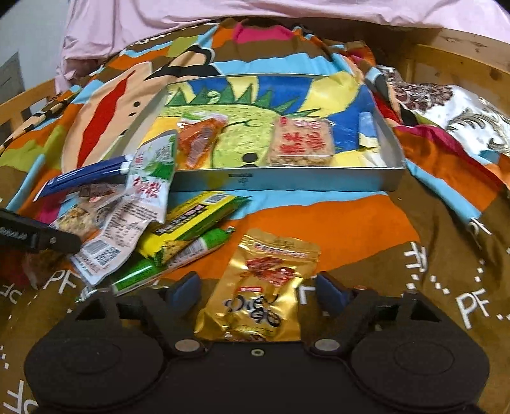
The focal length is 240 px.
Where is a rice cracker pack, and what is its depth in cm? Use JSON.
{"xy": [301, 145], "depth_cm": 24.9}
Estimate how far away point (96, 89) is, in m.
0.357
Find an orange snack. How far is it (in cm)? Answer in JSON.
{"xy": [199, 143], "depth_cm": 27.5}
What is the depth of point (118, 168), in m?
0.233
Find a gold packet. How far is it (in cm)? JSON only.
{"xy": [264, 286], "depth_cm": 14.8}
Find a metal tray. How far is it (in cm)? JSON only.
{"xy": [287, 183], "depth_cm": 22.8}
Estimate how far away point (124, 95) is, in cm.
36.6
